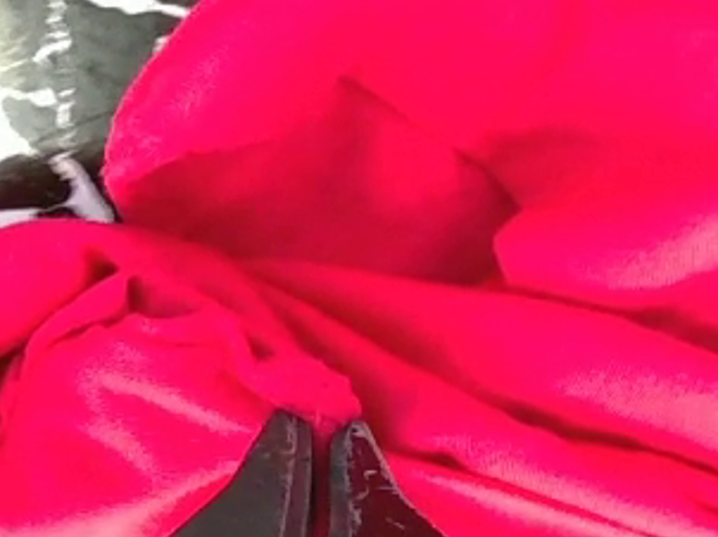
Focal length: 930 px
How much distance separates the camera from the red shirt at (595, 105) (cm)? ~13.9 centimetres
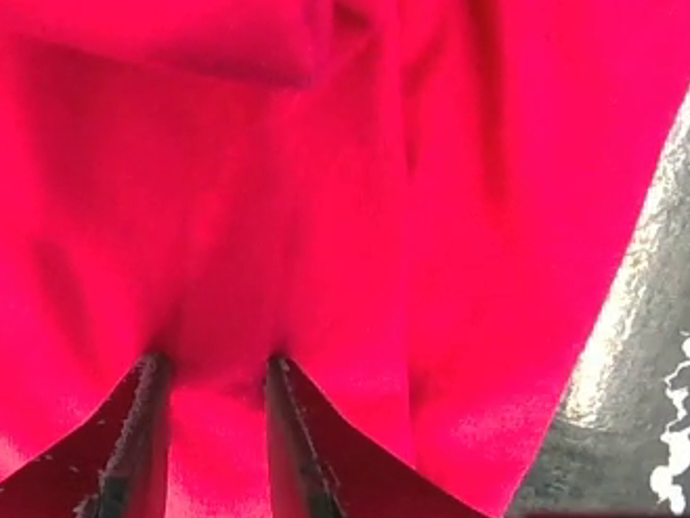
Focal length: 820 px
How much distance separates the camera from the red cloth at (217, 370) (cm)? ~14.6 centimetres
